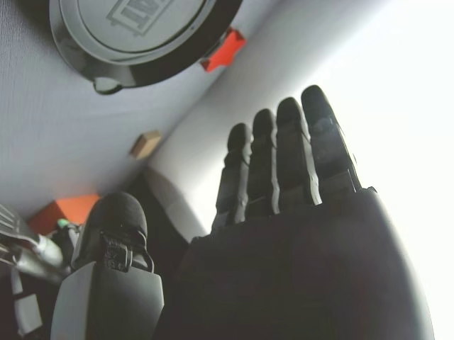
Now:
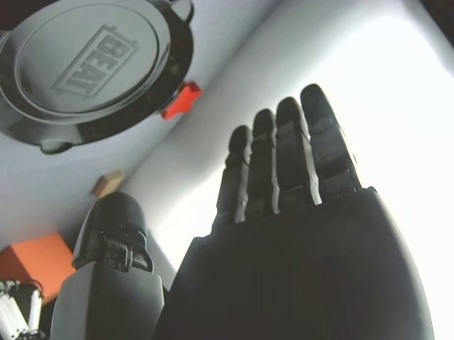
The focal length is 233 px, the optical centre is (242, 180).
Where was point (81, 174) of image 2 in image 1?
[124, 129]
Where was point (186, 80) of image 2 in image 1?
[232, 25]
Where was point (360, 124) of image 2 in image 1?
[417, 77]
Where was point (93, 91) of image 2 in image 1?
[145, 26]
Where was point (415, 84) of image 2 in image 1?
out of view
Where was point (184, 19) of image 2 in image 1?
out of view
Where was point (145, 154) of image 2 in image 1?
[182, 115]
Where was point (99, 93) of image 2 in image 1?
[150, 30]
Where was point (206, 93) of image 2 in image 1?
[249, 44]
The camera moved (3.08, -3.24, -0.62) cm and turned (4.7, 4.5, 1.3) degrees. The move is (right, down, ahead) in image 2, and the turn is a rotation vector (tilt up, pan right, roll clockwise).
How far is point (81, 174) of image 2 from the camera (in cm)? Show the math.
Match in image 1: (124, 129)
Lens distortion: small
With the camera's turn undone = (124, 129) rotated by (-4.7, -4.5, -1.3) degrees = (101, 150)
Disparity in y = 150 - 174 = -24 px
Pixels from centre = 150 - 180 = -30 px
Depth = (focal length * move down - pixels from centre * move ahead) / disparity = (233 * (-3.24) - (-30) * (-0.62)) / (-24) = (-754.92 - 18.6) / (-24) = -773.52 / (-24) = 32.2 cm
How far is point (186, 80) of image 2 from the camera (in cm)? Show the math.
Match in image 1: (232, 25)
Lens distortion: small
With the camera's turn undone = (232, 25) rotated by (-4.7, -4.5, -1.3) degrees = (211, 51)
Disparity in y = 51 - 80 = -29 px
Pixels from centre = 51 - 180 = -129 px
Depth = (focal length * move down - pixels from centre * move ahead) / disparity = (233 * (-3.24) - (-129) * (-0.62)) / (-29) = (-754.92 - 79.98) / (-29) = -834.9 / (-29) = 28.8 cm
